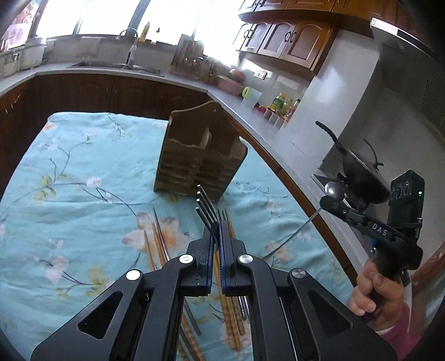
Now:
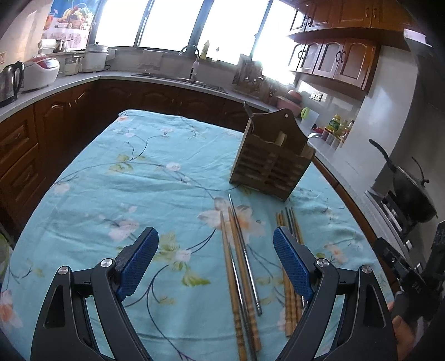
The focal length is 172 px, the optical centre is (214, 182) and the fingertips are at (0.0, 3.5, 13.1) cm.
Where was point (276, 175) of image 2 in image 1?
[203, 179]
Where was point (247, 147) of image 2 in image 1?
[166, 153]
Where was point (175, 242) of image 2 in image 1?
[104, 275]
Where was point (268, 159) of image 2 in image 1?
[191, 163]
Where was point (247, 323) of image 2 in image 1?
[189, 344]
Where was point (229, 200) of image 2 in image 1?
[152, 214]
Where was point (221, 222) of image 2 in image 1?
[145, 243]
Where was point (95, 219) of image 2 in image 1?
[32, 262]
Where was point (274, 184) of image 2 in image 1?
[203, 186]
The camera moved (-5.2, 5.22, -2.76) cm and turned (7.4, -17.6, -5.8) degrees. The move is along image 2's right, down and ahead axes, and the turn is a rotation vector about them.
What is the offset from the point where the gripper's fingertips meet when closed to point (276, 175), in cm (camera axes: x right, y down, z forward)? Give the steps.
In image 1: (203, 179)
Lens distortion: small
Corrected for the turn = (203, 179) rotated by (-7.4, 17.6, 5.8) degrees = (256, 203)
Disparity in y = 203 − 175 = 28 px
Pixels from centre = 203 − 182 = 21 px
Depth = (focal length × move down − pixels from centre × move ahead) ÷ disparity = (172 × 5.22 − 21 × (-2.76)) ÷ 28 = (897.84 − (-57.96)) ÷ 28 = 955.8 ÷ 28 = 34.1 cm
Right of the camera ≈ 12.9 cm
Down from the camera ≈ -1.3 cm
From the fingertips = (right, down, depth) − fingertips = (12.9, -1.3, 34.1) − (0.0, 3.5, 13.1) = (12.9, -4.8, 21.0) cm
Between the fingers? no
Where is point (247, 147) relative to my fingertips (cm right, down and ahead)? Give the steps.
In image 1: (166, 153)
Lens distortion: small
Corrected for the turn = (166, 153) rotated by (-7.4, 17.6, 5.8) degrees = (222, 174)
Disparity in y = 174 − 147 = 27 px
Pixels from centre = 174 − 182 = -8 px
Depth = (focal length × move down − pixels from centre × move ahead) ÷ disparity = (172 × 5.22 − (-8) × (-2.76)) ÷ 27 = (897.84 − 22.08) ÷ 27 = 875.76 ÷ 27 = 32.4 cm
Right of the camera ≈ 6.5 cm
Down from the camera ≈ -6.8 cm
From the fingertips = (right, down, depth) − fingertips = (6.5, -6.8, 32.4) − (0.0, 3.5, 13.1) = (6.5, -10.3, 19.3) cm
Between the fingers? no
